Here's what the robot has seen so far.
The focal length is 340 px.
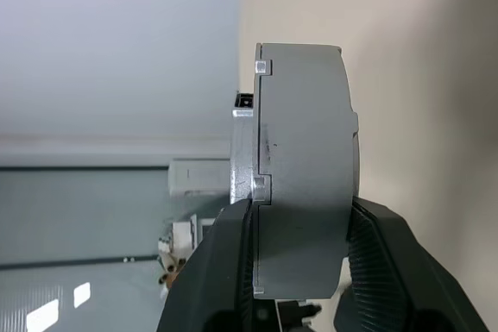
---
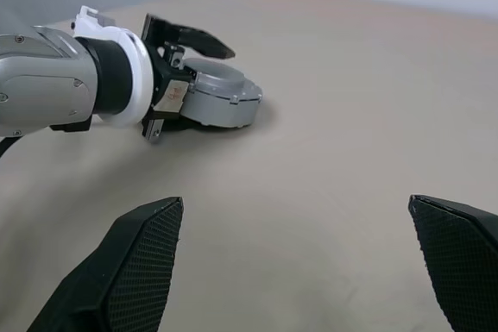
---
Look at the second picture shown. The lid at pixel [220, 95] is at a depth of 26.0 centimetres.
